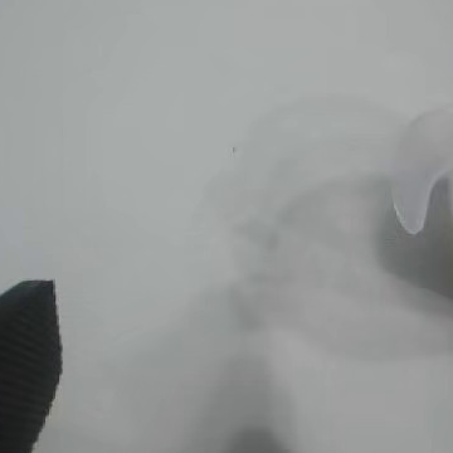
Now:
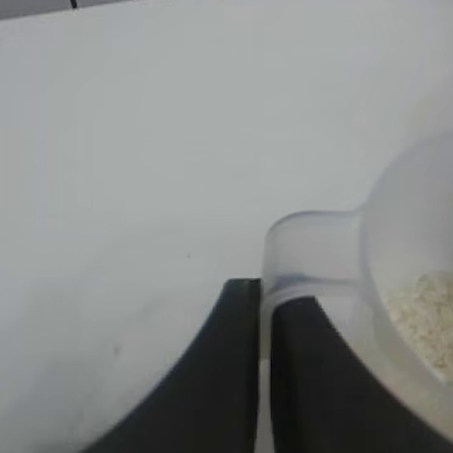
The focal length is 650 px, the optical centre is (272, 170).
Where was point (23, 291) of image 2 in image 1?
[153, 124]
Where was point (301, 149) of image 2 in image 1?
[372, 14]
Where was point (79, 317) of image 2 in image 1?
[199, 141]
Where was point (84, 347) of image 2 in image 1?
[205, 160]
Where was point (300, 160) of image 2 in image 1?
[371, 23]
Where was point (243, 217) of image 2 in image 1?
[324, 68]
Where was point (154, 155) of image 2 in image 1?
[247, 24]
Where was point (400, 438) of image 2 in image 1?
on the gripper
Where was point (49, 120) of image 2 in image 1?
[157, 0]
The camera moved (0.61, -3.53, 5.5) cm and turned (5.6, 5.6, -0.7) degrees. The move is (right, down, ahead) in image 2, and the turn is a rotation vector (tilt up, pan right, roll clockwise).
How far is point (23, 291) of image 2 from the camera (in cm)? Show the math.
In image 1: (153, 124)
Lens distortion: small
Without the rotation = (153, 124) rotated by (-5.6, -5.6, 0.7) degrees = (86, 185)
Shift in y = 185 − 291 = -106 px
Pixels from centre = 185 − 170 = 15 px
Depth = (focal length × move down − pixels from centre × move ahead) / shift = (650 × (-3.53) − 15 × 5.5) / (-106) = (-2294.5 − 82.5) / (-106) = -2377 / (-106) = 22.4 cm
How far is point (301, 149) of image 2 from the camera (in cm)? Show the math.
In image 1: (372, 14)
Lens distortion: small
Without the rotation = (372, 14) rotated by (-5.6, -5.6, 0.7) degrees = (308, 82)
Shift in y = 82 − 149 = -67 px
Pixels from centre = 82 − 170 = -88 px
Depth = (focal length × move down − pixels from centre × move ahead) / shift = (650 × (-3.53) − (-88) × 5.5) / (-67) = (-2294.5 − (-484)) / (-67) = -1810.5 / (-67) = 27.0 cm
